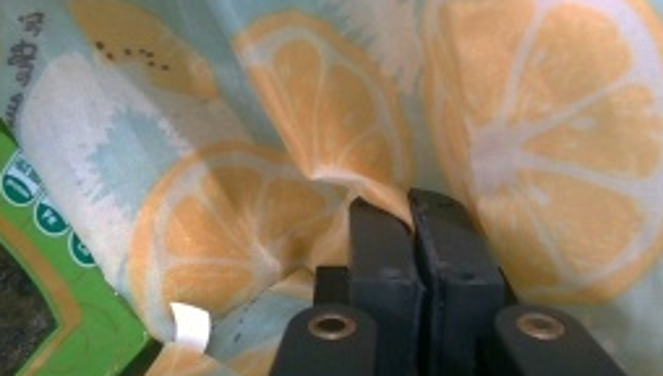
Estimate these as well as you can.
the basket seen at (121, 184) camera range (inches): not visible
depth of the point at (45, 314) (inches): 4.1
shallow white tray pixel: can't see any shallow white tray
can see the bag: yes
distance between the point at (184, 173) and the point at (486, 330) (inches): 2.1
